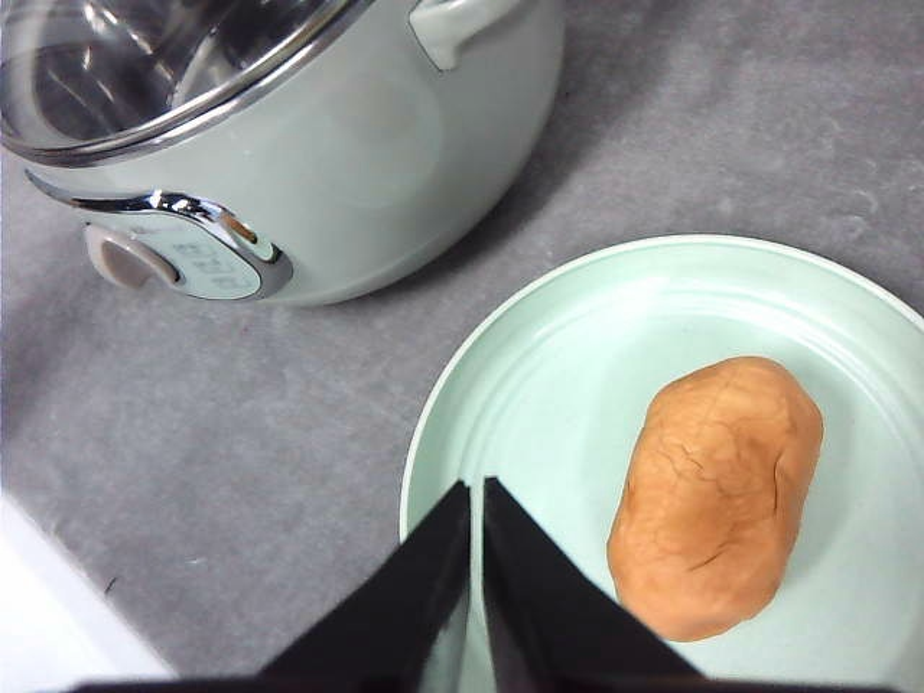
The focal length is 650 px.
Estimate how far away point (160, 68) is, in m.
0.363
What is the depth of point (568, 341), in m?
0.272
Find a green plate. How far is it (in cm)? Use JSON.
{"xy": [537, 404], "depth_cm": 27.0}
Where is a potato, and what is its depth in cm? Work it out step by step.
Location: (703, 533)
Opposite edges: (674, 639), (753, 357)
Size in pixels = √((753 - 674)² + (639 - 357)²) = 293 px
Real size ≈ 8.8 cm
Depth = focal length × real size / size in pixels = 650 × 8.8 / 293 = 19.5 cm
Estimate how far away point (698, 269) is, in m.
0.255
